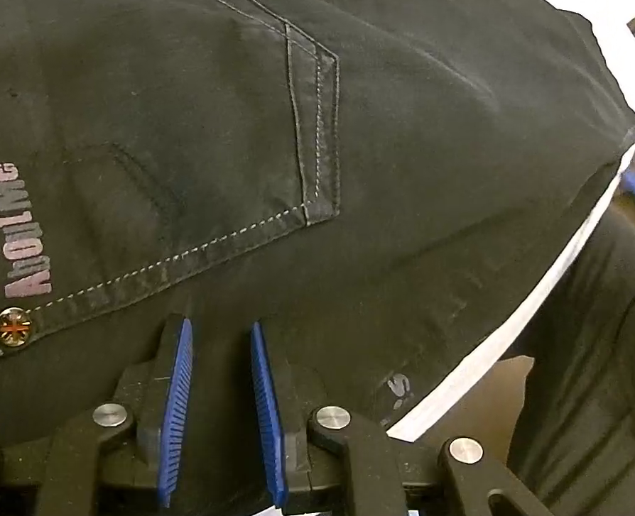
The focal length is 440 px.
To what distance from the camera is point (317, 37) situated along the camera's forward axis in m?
0.163

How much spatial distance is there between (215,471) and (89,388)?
4.0 cm

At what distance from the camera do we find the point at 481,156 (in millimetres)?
193

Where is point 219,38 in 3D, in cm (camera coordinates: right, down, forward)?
(-3.2, -7.6, 13.6)

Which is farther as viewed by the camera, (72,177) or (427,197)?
(427,197)

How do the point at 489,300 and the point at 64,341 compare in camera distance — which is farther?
the point at 489,300

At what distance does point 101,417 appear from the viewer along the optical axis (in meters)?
0.071

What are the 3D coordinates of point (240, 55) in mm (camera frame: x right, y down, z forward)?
(-25, -70, 140)

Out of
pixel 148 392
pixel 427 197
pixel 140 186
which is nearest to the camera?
pixel 148 392

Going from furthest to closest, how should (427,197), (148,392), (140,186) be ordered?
1. (427,197)
2. (140,186)
3. (148,392)

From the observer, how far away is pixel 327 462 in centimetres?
7.3

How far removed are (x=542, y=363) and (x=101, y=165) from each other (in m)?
0.348

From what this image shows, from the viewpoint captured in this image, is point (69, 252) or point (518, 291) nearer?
point (69, 252)

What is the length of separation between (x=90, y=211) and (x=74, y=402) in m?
0.049

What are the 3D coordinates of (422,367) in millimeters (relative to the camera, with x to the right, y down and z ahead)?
(37, 38, 146)

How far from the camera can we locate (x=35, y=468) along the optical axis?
0.060 metres

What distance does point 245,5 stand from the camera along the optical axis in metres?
0.149

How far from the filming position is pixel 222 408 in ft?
0.364

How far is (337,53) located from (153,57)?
0.253 ft

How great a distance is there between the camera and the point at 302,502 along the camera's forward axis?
6.8 cm

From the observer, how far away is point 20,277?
0.085 m

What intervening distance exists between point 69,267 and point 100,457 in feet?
0.169

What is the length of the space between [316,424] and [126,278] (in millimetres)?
61
